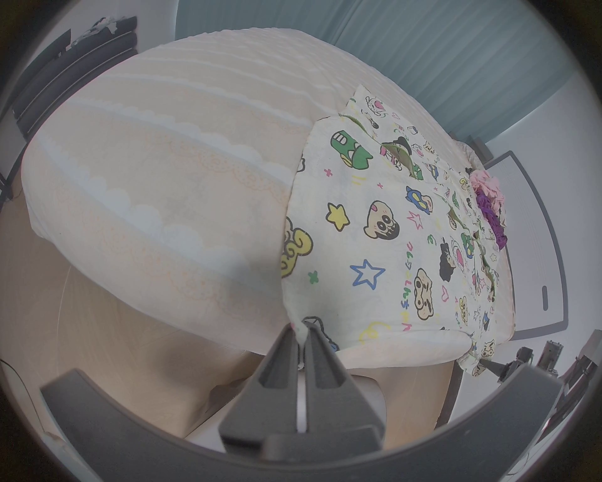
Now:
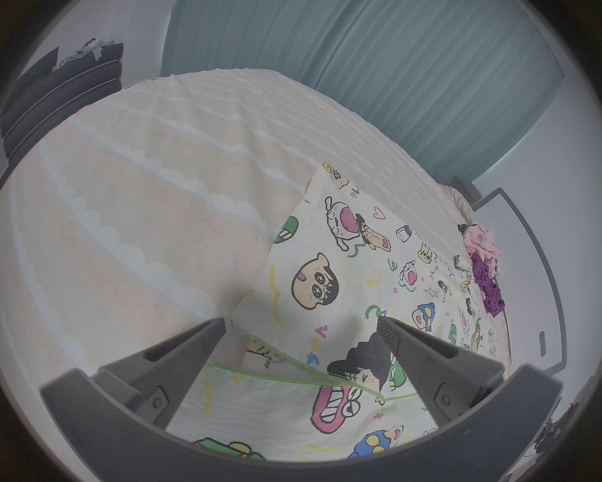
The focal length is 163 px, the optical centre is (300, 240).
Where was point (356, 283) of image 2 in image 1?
[386, 128]
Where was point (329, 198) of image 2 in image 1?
[367, 97]
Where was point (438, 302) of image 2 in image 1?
[440, 172]
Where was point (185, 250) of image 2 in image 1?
[311, 94]
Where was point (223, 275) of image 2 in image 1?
[330, 104]
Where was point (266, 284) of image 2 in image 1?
[349, 109]
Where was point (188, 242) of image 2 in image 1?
[311, 92]
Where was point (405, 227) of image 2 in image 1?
[413, 128]
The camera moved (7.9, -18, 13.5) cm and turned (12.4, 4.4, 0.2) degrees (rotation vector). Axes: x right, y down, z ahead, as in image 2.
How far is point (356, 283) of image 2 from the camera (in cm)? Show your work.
Match in image 1: (386, 128)
Lens distortion: too large to triangulate
Depth ≈ 14.1 cm
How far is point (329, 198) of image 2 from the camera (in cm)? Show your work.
Match in image 1: (367, 97)
Lens distortion: too large to triangulate
Depth ≈ 17.2 cm
